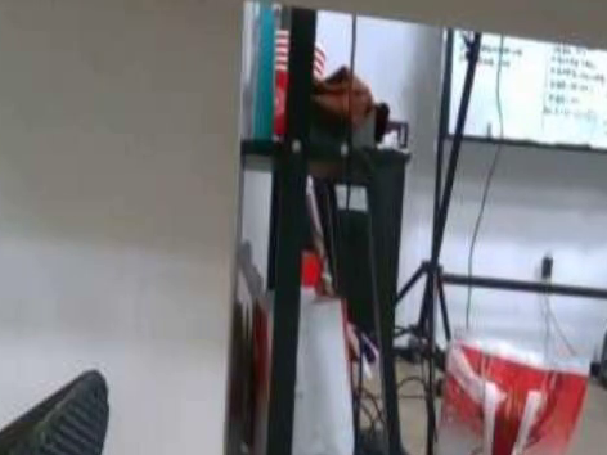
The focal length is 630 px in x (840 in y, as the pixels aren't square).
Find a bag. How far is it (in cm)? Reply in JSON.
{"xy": [513, 402], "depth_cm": 130.6}
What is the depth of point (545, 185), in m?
2.923
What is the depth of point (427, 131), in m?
2.727
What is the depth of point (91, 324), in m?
0.807
